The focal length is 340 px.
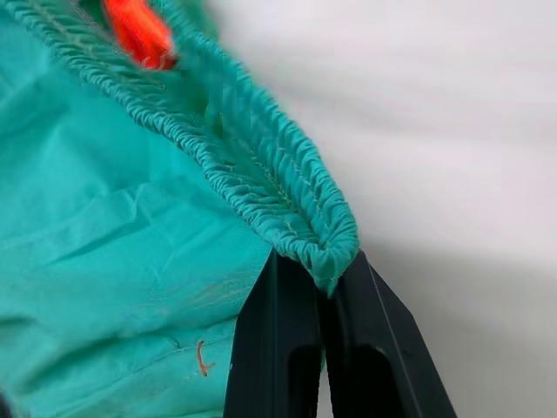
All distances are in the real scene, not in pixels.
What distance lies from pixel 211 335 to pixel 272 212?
0.057 meters

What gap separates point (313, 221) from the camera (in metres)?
0.076

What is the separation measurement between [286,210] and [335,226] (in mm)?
13

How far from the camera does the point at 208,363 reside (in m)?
0.109

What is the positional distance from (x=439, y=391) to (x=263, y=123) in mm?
71

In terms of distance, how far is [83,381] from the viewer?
0.409ft

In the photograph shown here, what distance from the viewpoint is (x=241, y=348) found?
0.060 m

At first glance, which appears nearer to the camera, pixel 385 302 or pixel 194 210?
pixel 385 302

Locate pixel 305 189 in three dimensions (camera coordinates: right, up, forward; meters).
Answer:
(0.007, 0.005, 0.080)

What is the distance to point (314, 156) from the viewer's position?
8.3 cm

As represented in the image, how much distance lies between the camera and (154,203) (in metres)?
0.124

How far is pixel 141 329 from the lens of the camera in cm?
11.9

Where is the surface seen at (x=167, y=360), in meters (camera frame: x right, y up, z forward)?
(-0.036, -0.051, 0.116)

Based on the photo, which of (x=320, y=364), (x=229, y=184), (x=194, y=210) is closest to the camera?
(x=320, y=364)

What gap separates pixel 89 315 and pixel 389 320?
10.8cm

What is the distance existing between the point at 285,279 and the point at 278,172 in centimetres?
3.1

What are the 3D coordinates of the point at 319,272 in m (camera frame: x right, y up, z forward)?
(0.009, -0.012, 0.067)

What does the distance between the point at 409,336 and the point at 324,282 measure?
0.018 meters

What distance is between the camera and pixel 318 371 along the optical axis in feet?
0.202

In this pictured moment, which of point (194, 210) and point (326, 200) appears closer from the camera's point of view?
point (326, 200)

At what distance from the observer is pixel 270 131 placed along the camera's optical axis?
0.299ft

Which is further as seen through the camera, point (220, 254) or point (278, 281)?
point (220, 254)

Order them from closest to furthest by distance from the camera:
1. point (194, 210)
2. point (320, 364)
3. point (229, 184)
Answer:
point (320, 364)
point (229, 184)
point (194, 210)
